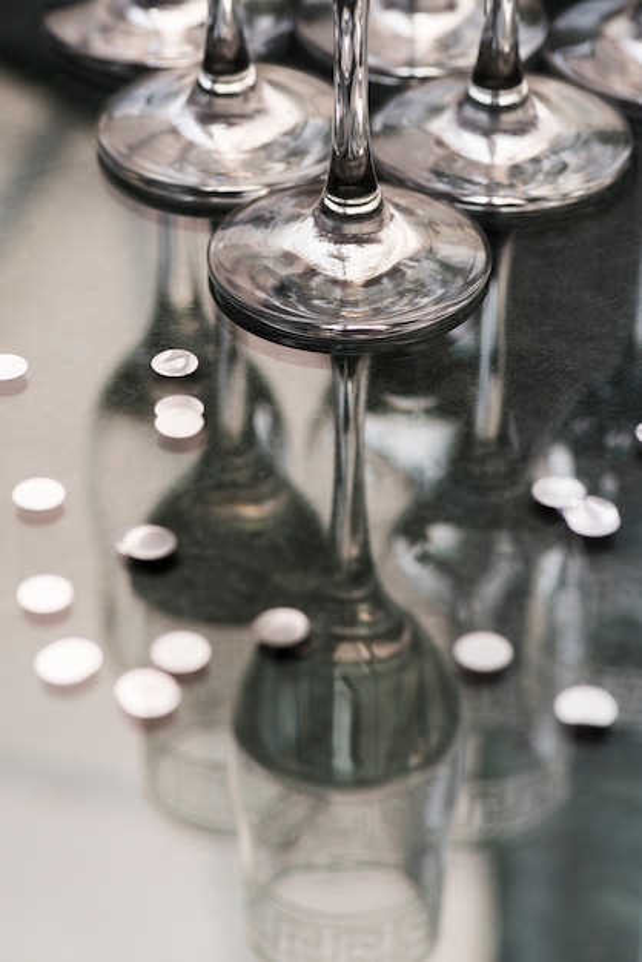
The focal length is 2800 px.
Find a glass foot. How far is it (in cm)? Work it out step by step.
Position in the image: (347, 269)
Edges: (212, 272), (486, 269)
Size in the image = √((486 - 212)² + (272 - 269)²) = 274 px
Actual size ≈ 7.0 cm
Distance from the camera = focal length · actual size / size in the image = 2800 · 7.0 / 274 = 71.5 cm
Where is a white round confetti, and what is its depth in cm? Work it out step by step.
Position in the image: (68, 661)
Edges: (36, 669), (102, 653)
Size in the image = √((102 - 36)² + (669 - 653)²) = 68 px
Actual size ≈ 1.4 cm
Distance from the camera = focal length · actual size / size in the image = 2800 · 1.4 / 68 = 57.6 cm
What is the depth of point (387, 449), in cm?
65.5
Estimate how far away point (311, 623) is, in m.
0.60
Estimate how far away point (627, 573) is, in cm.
61.4
